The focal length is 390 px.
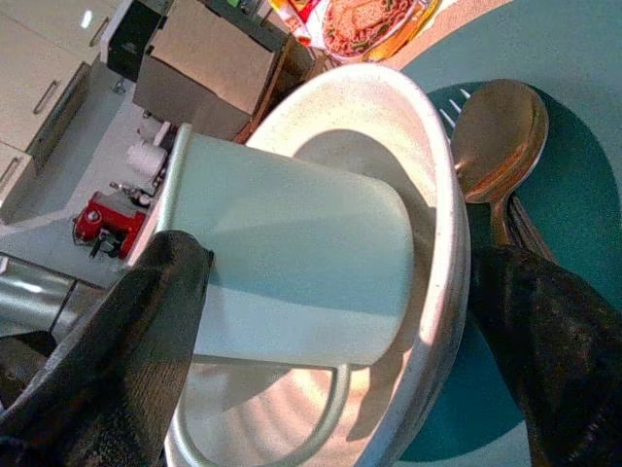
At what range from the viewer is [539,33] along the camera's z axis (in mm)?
140

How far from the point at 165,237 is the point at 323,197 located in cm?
5.0

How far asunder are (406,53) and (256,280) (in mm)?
259

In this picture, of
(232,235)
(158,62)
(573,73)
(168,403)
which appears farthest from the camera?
(158,62)

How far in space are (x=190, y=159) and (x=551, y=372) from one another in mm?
97

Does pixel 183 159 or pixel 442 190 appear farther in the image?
pixel 183 159

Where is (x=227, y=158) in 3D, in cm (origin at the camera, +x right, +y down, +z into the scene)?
(-2.4, -2.1, 11.4)

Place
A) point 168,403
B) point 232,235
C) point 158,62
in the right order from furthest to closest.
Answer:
point 158,62 → point 232,235 → point 168,403

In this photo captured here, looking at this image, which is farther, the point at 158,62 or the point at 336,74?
the point at 158,62

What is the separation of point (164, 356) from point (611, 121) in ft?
0.439

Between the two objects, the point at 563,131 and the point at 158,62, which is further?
the point at 158,62

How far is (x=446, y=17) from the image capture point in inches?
10.63

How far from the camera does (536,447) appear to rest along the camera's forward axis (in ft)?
0.233

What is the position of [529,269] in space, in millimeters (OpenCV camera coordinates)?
(43, 8, 76)

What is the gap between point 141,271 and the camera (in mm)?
74

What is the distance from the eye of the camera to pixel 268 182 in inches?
4.58

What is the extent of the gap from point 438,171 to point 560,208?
2.39 inches

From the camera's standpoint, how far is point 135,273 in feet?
0.242

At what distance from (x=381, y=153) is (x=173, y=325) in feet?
0.340

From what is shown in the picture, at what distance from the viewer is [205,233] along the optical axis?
0.104 meters

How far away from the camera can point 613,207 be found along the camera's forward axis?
110 mm

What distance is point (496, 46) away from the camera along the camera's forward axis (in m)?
0.158

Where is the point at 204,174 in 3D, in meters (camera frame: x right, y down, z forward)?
(-0.029, -0.015, 0.109)
